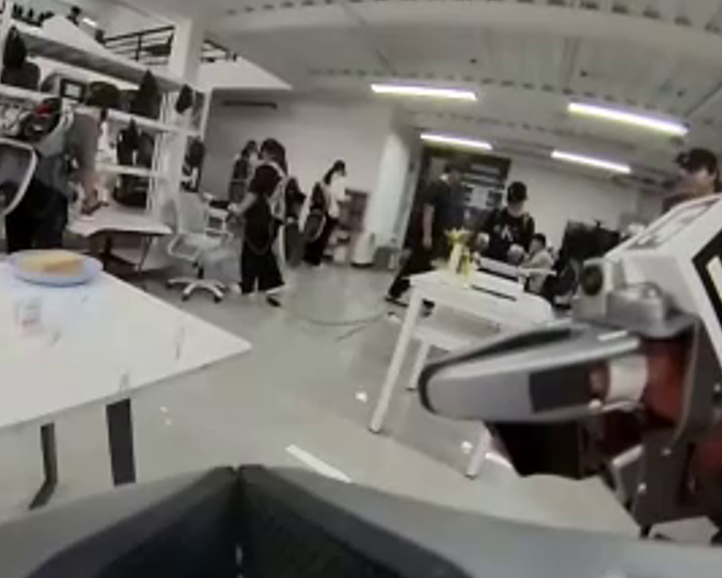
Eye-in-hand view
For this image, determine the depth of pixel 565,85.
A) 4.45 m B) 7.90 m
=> A)
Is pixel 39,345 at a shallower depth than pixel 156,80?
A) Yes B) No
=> A)
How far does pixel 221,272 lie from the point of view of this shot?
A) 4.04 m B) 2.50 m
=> A)
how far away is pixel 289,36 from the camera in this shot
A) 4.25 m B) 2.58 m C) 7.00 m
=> A)
